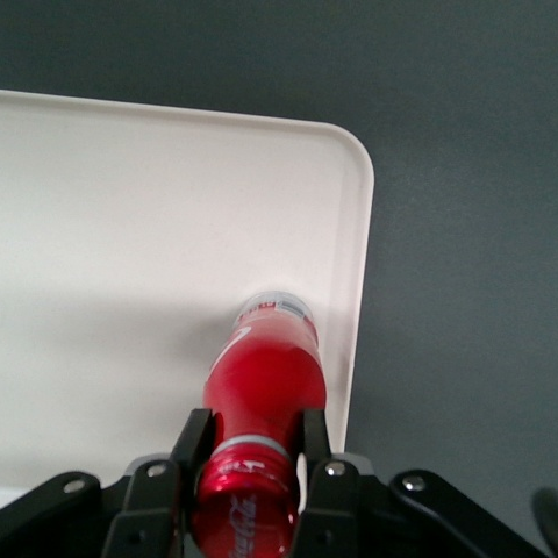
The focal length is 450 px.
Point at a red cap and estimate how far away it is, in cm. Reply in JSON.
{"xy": [244, 516], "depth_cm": 11.4}
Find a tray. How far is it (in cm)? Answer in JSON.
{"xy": [90, 241], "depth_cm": 28.1}
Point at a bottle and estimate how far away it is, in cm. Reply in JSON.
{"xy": [265, 378], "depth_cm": 15.5}
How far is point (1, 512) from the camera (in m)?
0.094
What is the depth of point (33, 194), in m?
0.277
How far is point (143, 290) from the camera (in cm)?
28.5
